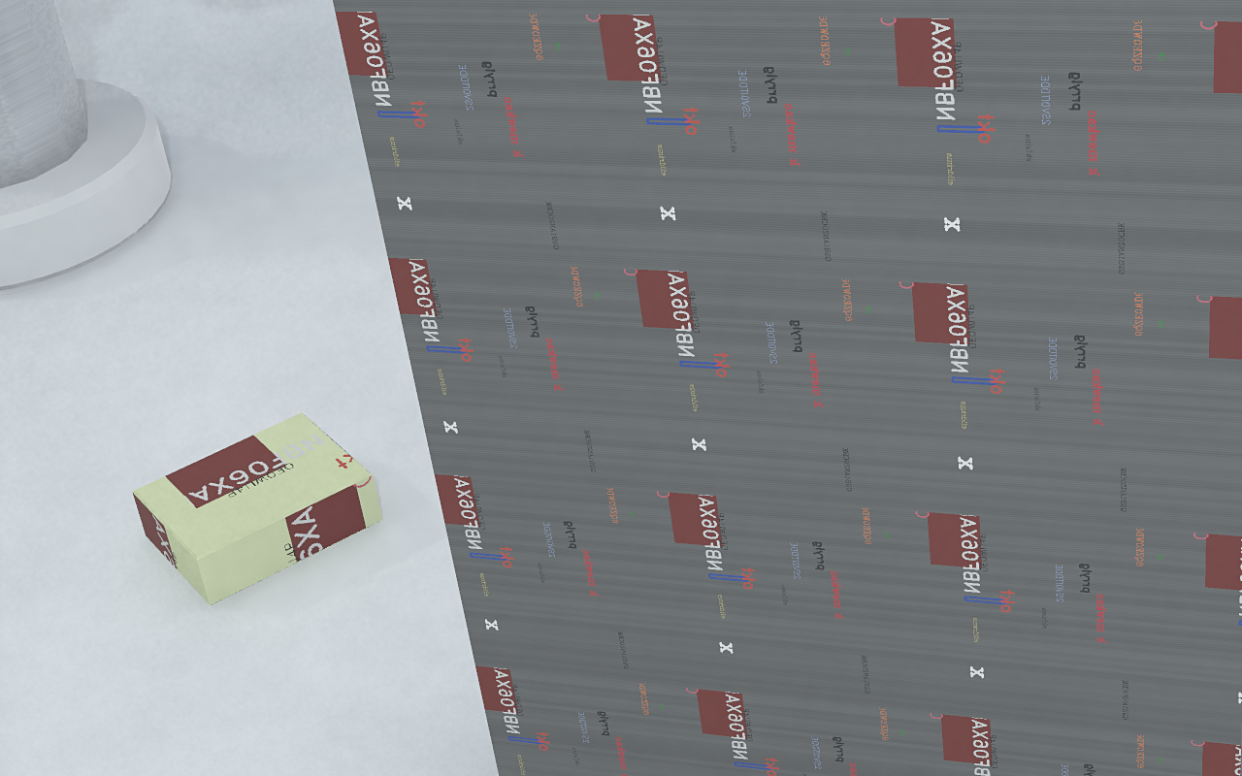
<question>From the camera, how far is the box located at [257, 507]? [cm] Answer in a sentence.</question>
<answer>Measured from the camera, the box located at [257, 507] is 81.0cm away.</answer>
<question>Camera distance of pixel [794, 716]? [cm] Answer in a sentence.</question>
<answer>In camera coordinates, pixel [794, 716] has a depth of 63.4cm.</answer>
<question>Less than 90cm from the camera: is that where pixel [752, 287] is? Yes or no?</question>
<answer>yes</answer>
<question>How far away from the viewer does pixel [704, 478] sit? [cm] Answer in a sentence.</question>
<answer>Looking through the camera, pixel [704, 478] is about 59.5cm away.</answer>
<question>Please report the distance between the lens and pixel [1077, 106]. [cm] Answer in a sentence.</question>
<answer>Looking through the camera, pixel [1077, 106] is about 50.4cm away.</answer>
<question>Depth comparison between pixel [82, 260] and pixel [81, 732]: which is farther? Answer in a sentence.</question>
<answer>Of pixel [82, 260] and pixel [81, 732], the more remote from the camera is pixel [82, 260].</answer>
